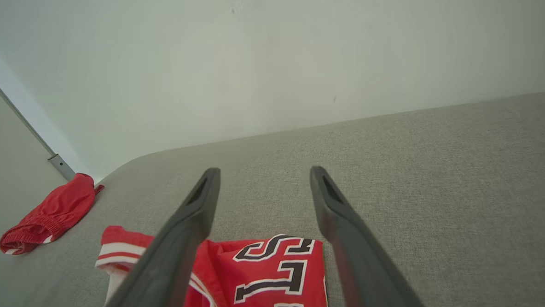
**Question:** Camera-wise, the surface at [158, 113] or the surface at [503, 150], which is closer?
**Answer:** surface at [503, 150]

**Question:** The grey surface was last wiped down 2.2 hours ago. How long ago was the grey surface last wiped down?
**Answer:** It was last wiped down 2.2 hours ago.

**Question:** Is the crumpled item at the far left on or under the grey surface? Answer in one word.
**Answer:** On

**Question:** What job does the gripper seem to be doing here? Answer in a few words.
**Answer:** Handling or folding clothes

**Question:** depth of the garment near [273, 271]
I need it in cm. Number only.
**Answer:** 16.9

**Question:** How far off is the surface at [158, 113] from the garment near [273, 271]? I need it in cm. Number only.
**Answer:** 57.8

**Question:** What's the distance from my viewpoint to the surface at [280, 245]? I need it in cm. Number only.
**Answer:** 18.8

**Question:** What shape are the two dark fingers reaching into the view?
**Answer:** They are long and narrow with rounded tips.

